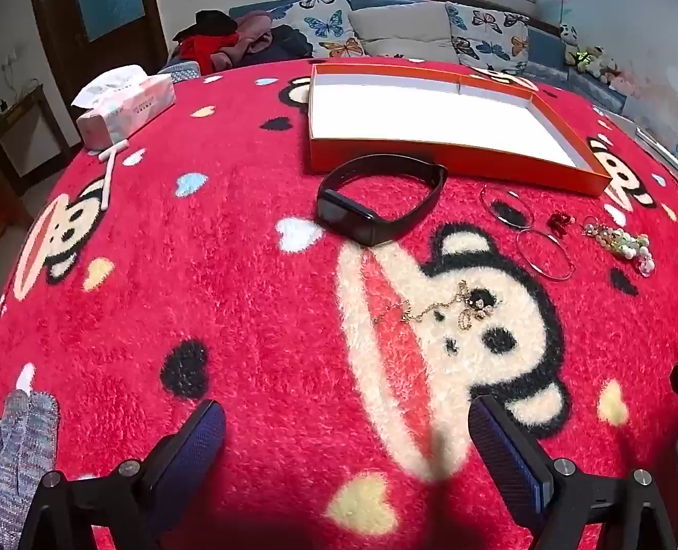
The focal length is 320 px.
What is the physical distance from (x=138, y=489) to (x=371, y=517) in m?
0.098

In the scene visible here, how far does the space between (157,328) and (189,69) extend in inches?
51.02

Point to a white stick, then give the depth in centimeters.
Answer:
(108,176), 25.9 centimeters

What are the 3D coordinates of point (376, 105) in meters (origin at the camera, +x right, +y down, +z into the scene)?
(0.039, -0.185, 0.308)

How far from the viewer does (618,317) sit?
0.162 m

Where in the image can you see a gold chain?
(441, 308)

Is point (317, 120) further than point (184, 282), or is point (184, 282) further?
point (317, 120)

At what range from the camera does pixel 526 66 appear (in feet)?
5.076

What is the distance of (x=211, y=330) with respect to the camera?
6.34 inches

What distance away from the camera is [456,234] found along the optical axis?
20.1cm

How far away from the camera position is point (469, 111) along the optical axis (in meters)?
0.317

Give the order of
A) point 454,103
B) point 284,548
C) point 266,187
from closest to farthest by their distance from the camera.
point 284,548
point 266,187
point 454,103

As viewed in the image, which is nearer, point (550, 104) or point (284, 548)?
point (284, 548)

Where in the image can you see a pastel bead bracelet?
[621,243]

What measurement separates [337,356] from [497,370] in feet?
0.276

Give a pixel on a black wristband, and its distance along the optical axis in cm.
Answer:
[376,199], 21.9 cm

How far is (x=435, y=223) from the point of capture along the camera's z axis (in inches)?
8.10

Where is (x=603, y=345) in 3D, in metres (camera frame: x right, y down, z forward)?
(0.172, 0.040, 0.150)

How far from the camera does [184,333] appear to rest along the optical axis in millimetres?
160

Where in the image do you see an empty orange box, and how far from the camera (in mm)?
(449, 155), 223 mm

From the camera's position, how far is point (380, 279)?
0.586 ft

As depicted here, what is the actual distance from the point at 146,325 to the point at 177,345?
0.098ft

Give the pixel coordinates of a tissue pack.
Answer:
(126, 107)
